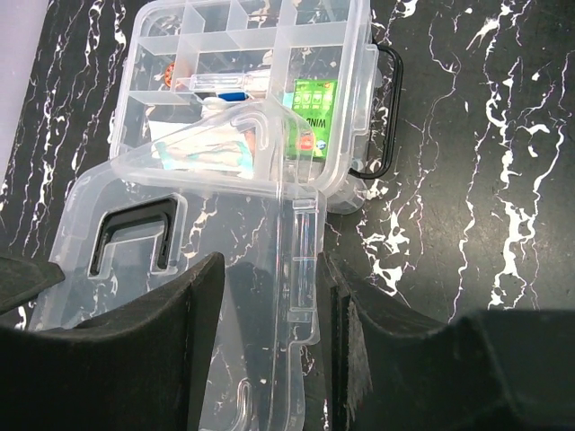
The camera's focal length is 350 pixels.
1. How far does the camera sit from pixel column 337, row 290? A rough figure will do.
about 0.10 m
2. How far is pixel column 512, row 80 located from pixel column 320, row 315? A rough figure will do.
about 0.31 m
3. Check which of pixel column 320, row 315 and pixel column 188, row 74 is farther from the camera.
pixel column 188, row 74
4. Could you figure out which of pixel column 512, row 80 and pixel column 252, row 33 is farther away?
pixel column 512, row 80
